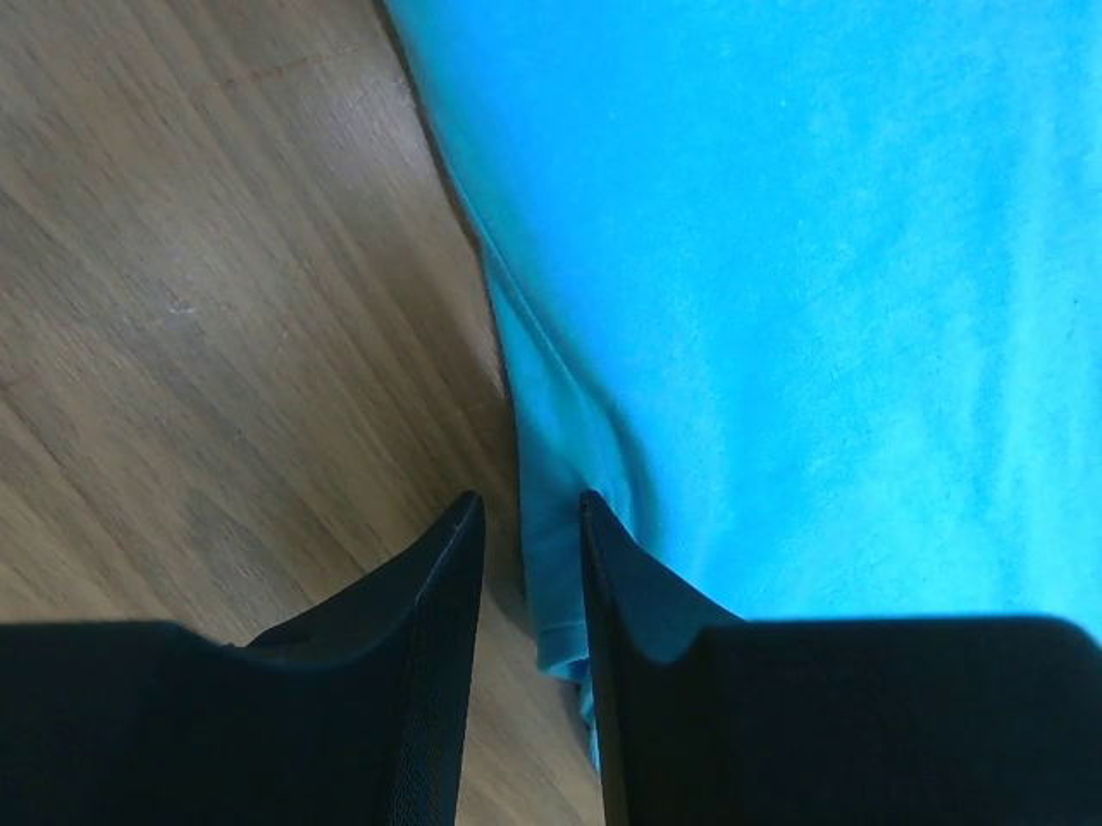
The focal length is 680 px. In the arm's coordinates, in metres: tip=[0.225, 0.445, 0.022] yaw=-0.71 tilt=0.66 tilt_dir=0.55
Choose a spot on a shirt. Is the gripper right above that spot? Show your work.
Shirt: pixel (827, 258)
Going straight down, the gripper lands at: (527, 503)
Offset right in the image ≈ 0.071 m
Offset up in the image ≈ 0.052 m
Image right, in the arm's axes = (cos(yaw), sin(yaw)) = (cos(-0.71), sin(-0.71)) = (0.758, -0.652)
Image up, in the arm's axes = (-sin(yaw), cos(yaw)) = (0.652, 0.758)
Move = offset right × image right + offset up × image up = 0.071 × (0.758, -0.652) + 0.052 × (0.652, 0.758) = (0.088, -0.007) m
Target = tip + move = (0.225, 0.445) + (0.088, -0.007) = (0.313, 0.438) m
Distance to move = √(0.088² + (-0.007)²) = 0.088 m
Lined up (within 0.02 m)? 0.088 ≥ 0.02, so no
